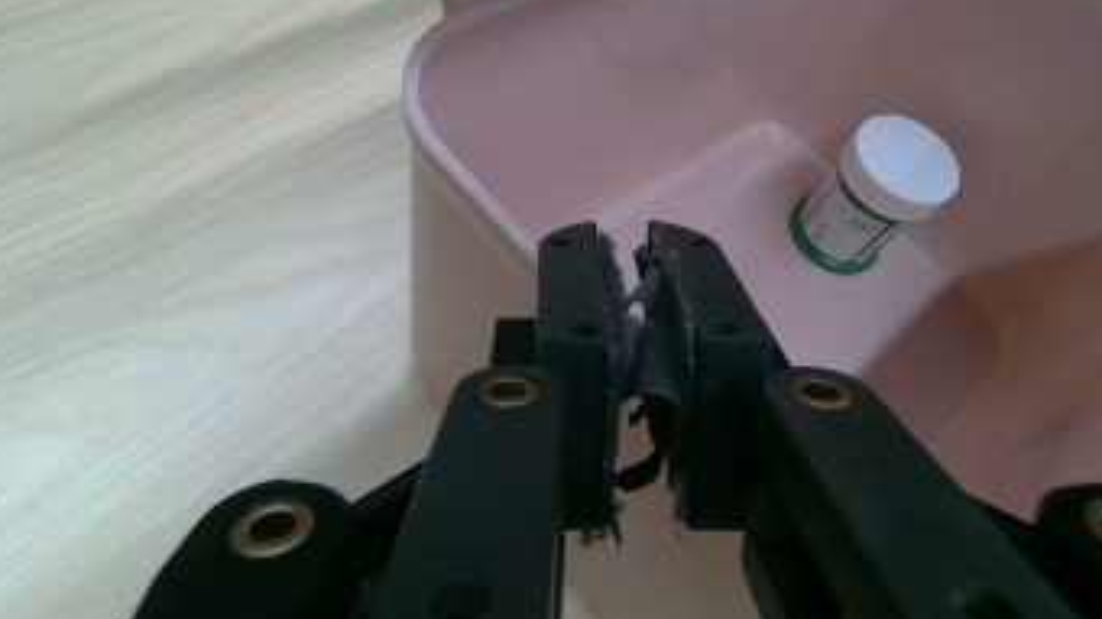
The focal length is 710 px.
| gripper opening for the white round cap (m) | 0.04 |
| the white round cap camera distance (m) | 0.25 |
